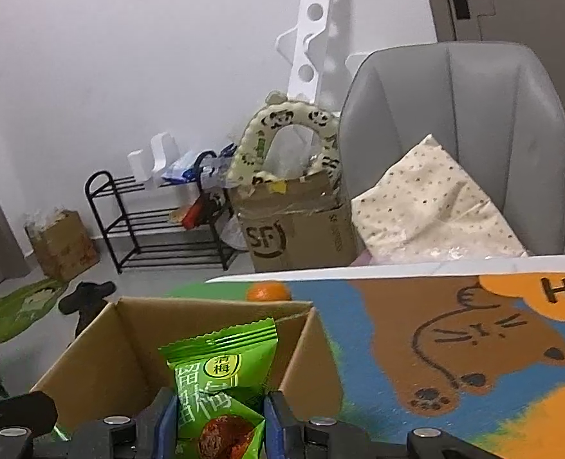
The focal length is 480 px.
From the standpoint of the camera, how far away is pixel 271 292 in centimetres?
44.6

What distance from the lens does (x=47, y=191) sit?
2.51 metres

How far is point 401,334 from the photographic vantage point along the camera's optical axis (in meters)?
0.40

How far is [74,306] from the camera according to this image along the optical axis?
2.07 meters

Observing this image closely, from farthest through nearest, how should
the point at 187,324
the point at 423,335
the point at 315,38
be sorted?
1. the point at 315,38
2. the point at 423,335
3. the point at 187,324

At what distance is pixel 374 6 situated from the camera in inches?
64.87

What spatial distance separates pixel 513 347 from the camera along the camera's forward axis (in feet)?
1.15

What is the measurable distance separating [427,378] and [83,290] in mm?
2054

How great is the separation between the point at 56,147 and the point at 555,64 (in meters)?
2.36

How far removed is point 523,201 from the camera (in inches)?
33.71

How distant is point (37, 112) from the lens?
2279 millimetres

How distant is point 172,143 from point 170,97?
210 mm

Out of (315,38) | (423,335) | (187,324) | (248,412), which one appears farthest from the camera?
(315,38)

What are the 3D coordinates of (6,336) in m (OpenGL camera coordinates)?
(-1.325, -0.494, -2.013)

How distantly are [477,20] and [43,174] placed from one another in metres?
2.28

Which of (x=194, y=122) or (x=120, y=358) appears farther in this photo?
(x=194, y=122)

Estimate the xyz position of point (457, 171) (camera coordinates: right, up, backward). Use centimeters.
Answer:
(34.4, 11.8, -90.0)

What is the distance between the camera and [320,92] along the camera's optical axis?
5.725ft

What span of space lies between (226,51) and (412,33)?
74.0cm

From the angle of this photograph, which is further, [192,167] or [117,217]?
[117,217]

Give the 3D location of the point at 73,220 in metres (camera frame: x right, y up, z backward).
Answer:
(-1.104, 0.066, -2.402)

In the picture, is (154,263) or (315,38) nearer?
(315,38)

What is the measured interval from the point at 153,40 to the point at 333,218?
3.569ft
